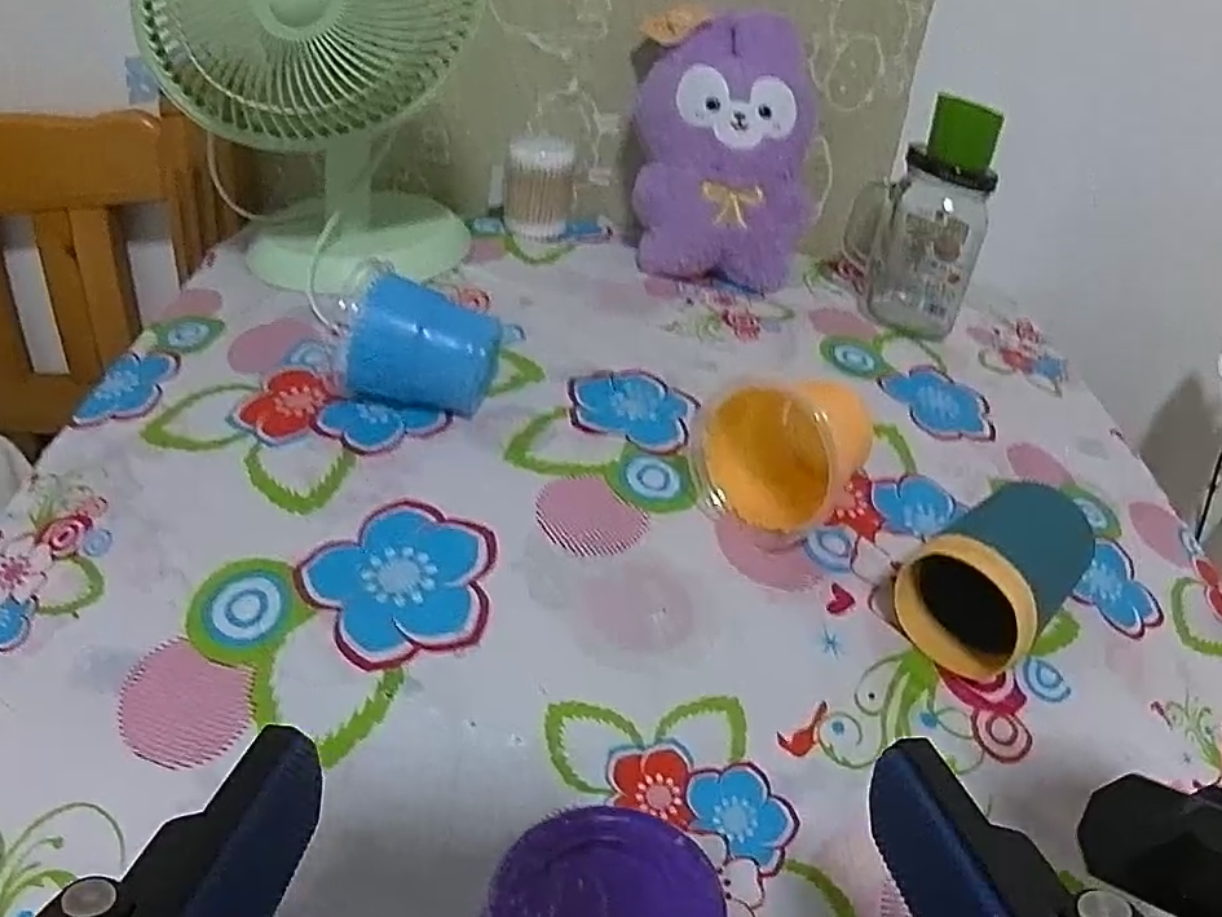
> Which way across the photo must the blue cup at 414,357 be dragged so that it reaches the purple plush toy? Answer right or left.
Right
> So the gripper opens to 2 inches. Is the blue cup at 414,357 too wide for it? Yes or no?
Yes
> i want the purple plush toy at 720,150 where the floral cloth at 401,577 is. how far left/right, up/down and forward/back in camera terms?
Left 7 inches / down 11 inches / back 8 inches
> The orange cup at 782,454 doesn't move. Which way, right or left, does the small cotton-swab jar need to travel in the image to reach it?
Right
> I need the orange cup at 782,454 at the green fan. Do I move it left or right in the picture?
Left
